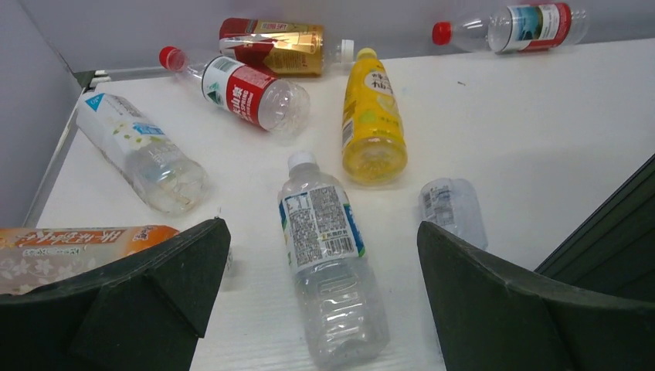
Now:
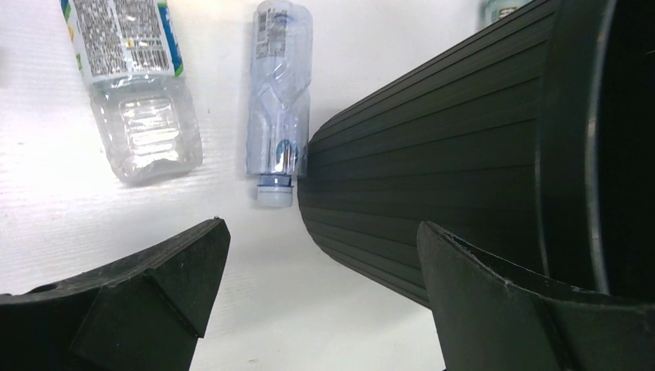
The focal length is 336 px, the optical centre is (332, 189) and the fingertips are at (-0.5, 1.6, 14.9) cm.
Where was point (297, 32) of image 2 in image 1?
[462, 203]
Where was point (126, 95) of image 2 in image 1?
[321, 278]
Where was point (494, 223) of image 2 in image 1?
out of view
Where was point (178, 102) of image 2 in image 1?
[363, 279]
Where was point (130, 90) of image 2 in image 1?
[325, 274]
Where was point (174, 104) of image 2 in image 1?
[359, 281]
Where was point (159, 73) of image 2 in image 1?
[346, 255]
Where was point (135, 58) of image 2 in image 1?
[328, 246]
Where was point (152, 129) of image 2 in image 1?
[342, 307]
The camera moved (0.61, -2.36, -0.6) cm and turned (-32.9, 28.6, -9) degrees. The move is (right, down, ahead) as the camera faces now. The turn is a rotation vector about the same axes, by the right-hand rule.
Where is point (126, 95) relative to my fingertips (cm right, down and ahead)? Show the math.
In image 1: (321, 278)
Lens distortion: small
Without the rotation = (321, 278) rotated by (32.9, -28.6, 9) degrees = (127, 54)
Disparity in y = 54 - 95 = -41 px
Pixels from centre = 54 - 189 = -135 px
Depth = (focal length * move down - pixels from centre * move ahead) / disparity = (336 * (-2.36) - (-135) * (-0.6)) / (-41) = (-792.96 - 81) / (-41) = -873.96 / (-41) = 21.3 cm
Right of the camera = (x - centre x) * depth / focal length = (126 - 332) * 21.3 / 336 = -13.1 cm
Down from the camera = (y - centre y) * depth / focal length = (95 - 189) * 21.3 / 336 = -6.0 cm
Offset = (right, down, depth) - fingertips = (-13.1, -6.0, 21.3) - (-0.5, 1.6, 14.9) = (-12.6, -7.6, 6.4) cm
Is that point where the fingertips would close? no
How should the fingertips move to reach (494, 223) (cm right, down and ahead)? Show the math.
In image 1: out of view, so can't triangulate
Depth ~ 13.1 cm
Right of the camera = (x - centre x) * depth / focal length = (494 - 332) * 13.1 / 336 = 6.3 cm
Down from the camera = (y - centre y) * depth / focal length = (223 - 189) * 13.1 / 336 = 1.3 cm
Offset = (right, down, depth) - fingertips = (6.3, 1.3, 13.1) - (-0.5, 1.6, 14.9) = (6.8, -0.3, -1.8) cm
Is that point where the fingertips would close? no
